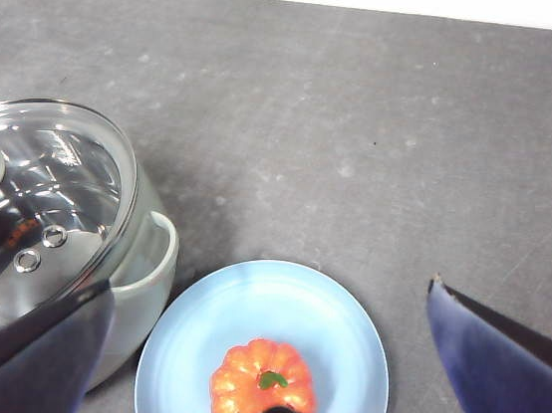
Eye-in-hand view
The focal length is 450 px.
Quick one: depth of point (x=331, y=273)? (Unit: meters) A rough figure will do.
Point (x=331, y=273) sits about 0.43 meters away.
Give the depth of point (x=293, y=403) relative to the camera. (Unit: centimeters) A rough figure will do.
Looks like 31 centimeters.
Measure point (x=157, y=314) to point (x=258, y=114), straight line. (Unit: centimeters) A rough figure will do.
Roughly 30 centimeters.
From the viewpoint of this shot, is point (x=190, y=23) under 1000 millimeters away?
yep
